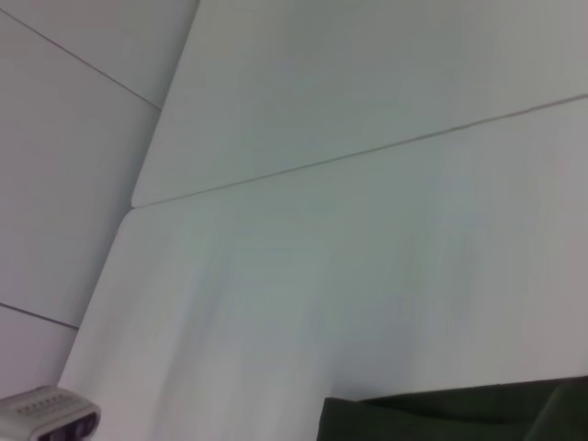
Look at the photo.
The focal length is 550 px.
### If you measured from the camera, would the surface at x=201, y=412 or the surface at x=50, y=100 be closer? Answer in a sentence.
Comparing the surface at x=201, y=412 and the surface at x=50, y=100, the smaller distance from the camera belongs to the surface at x=201, y=412.

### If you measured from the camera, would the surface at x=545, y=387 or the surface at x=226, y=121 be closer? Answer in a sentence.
Comparing the surface at x=545, y=387 and the surface at x=226, y=121, the smaller distance from the camera belongs to the surface at x=545, y=387.

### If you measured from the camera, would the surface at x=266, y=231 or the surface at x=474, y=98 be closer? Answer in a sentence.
Comparing the surface at x=266, y=231 and the surface at x=474, y=98, the smaller distance from the camera belongs to the surface at x=474, y=98.

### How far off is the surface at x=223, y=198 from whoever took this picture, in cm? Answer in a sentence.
The surface at x=223, y=198 has a depth from the camera of 68.2 centimeters.

